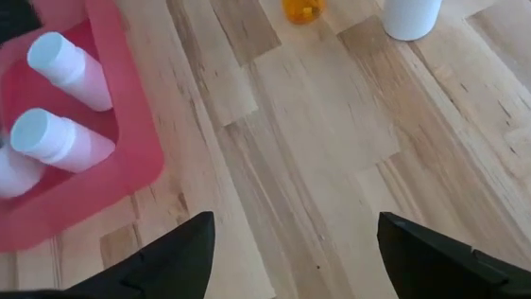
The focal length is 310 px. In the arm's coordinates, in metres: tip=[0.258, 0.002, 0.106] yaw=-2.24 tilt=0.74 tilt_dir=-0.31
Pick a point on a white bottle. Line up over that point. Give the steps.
White bottle: pixel (63, 62)
Going straight down, the gripper lands at: (338, 249)
Offset right in the picture ≈ -0.202 m
Offset up in the picture ≈ 0.146 m
Picture right, in the arm's axes = (cos(yaw), sin(yaw)) = (cos(-2.24), sin(-2.24)) = (-0.620, -0.784)
Picture up, in the arm's axes = (-sin(yaw), cos(yaw)) = (0.784, -0.620)
Move = offset right × picture right + offset up × picture up = -0.202 × (-0.620, -0.784) + 0.146 × (0.784, -0.620) = (0.240, 0.068) m
Target = tip + move = (0.258, 0.002) + (0.240, 0.068) = (0.498, 0.070) m
Length of the move = √(0.240² + 0.068²) = 0.249 m
Lined up to begin with (within 0.02 m)? 0.249 ≥ 0.02, so no
